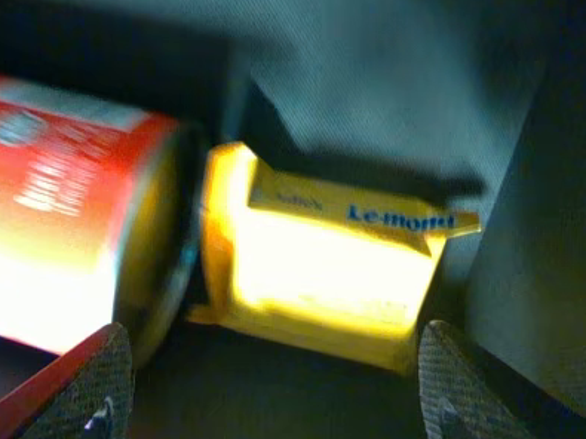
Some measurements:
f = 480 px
The gripper must shift which way to line up with the yellow snack packet, left or right? Tell me briefly.
Right!

Suppose you drive the end effector forward by 63 mm. Would you still come up short of the yellow snack packet? Yes or no?
no

